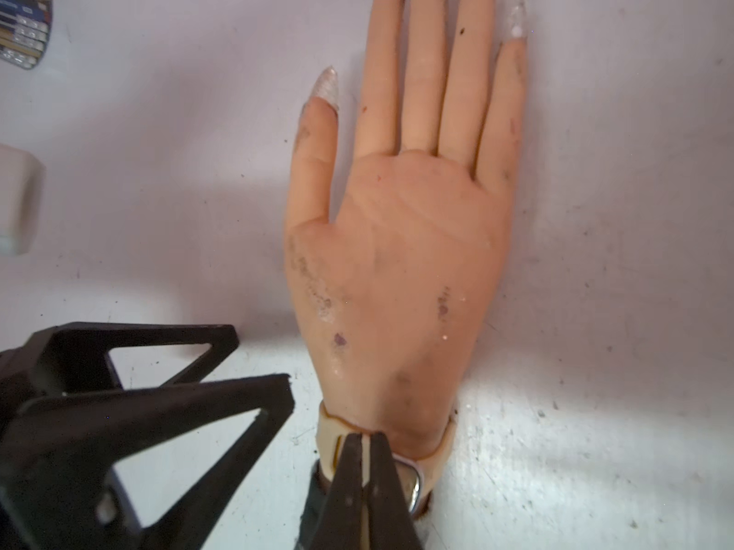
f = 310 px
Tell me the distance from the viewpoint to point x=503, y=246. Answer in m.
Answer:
0.111 m
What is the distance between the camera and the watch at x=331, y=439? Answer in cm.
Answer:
11.8 cm
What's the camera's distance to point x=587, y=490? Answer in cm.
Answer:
12.0 cm
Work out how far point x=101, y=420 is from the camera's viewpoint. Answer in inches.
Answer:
3.5 in
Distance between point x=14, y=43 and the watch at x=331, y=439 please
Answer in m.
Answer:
0.424 m
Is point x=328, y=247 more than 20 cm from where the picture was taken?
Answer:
No
